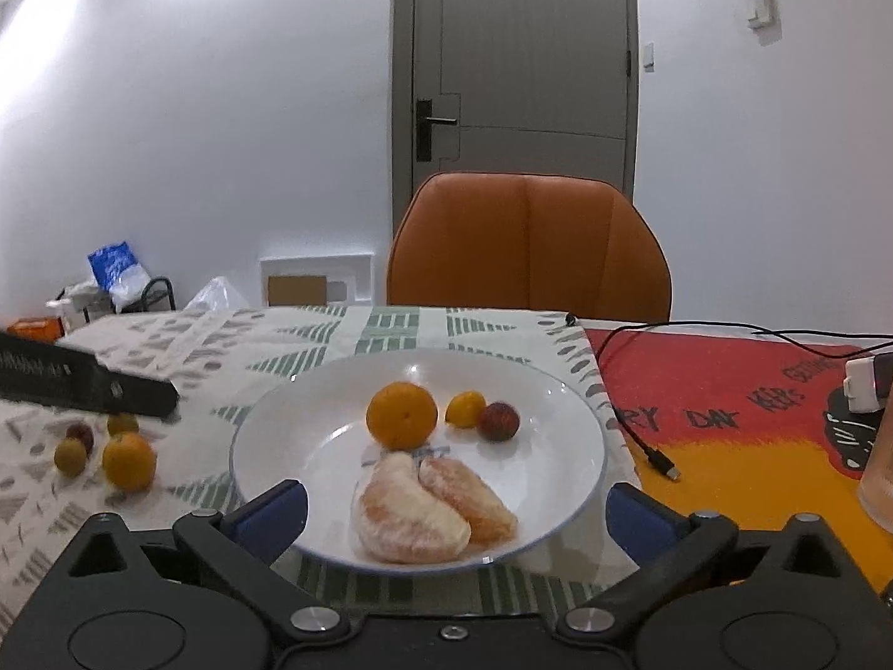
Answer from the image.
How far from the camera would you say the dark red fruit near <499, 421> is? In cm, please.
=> 29.5
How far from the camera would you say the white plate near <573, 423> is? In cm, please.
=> 27.0
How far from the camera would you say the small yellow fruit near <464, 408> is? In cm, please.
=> 30.2
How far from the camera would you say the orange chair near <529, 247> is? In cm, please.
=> 79.0
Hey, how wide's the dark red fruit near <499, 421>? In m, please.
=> 0.025
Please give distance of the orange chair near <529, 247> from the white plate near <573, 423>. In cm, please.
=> 57.9
